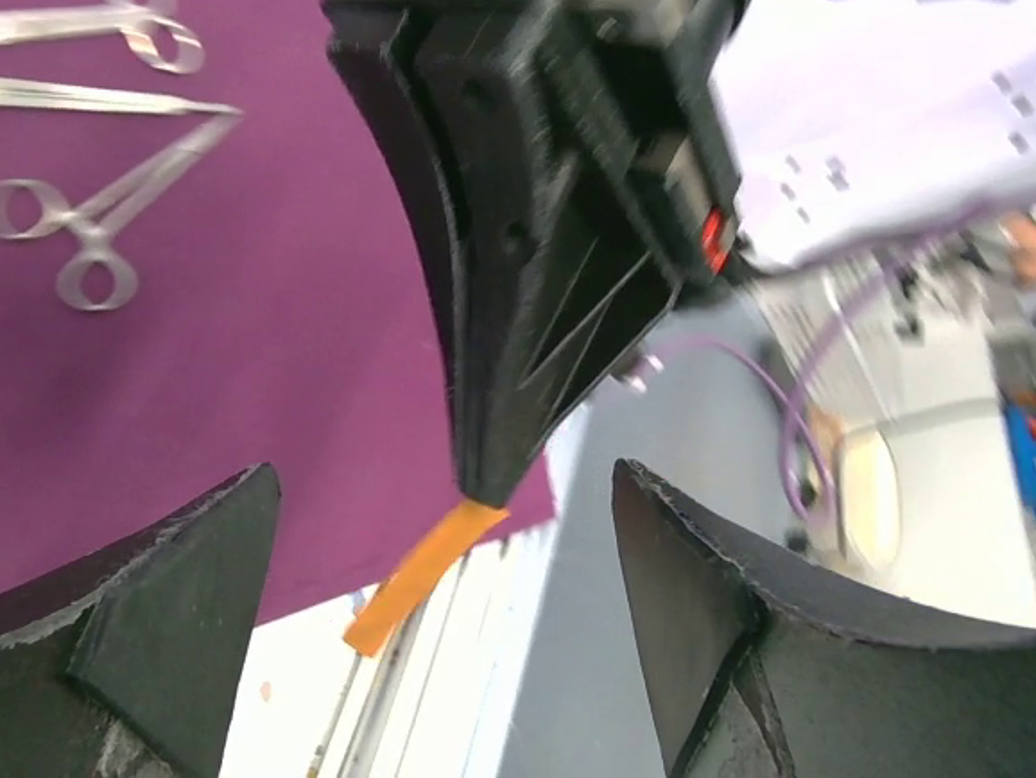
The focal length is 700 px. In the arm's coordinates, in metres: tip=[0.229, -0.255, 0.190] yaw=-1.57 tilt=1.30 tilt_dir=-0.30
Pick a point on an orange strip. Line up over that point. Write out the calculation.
Orange strip: at (420, 572)
Spot straight below the gripper: (106, 520)
Offset right in the image ≈ 0.030 m
Offset up in the image ≈ -0.020 m
Image right, in the arm's axes = (cos(yaw), sin(yaw)) = (cos(-1.57), sin(-1.57)) = (0.001, -1.000)
Image up, in the arm's axes = (-sin(yaw), cos(yaw)) = (1.000, 0.001)
Move = offset right × image right + offset up × image up = 0.030 × (0.001, -1.000) + (-0.020) × (1.000, 0.001) = (-0.020, -0.030) m
New position = tip + move = (0.229, -0.255) + (-0.020, -0.030) = (0.209, -0.285) m
Distance to move = √((-0.020)² + (-0.030)²) = 0.036 m
Lined up already (within 0.02 m)? 0.036 ≥ 0.02, so no
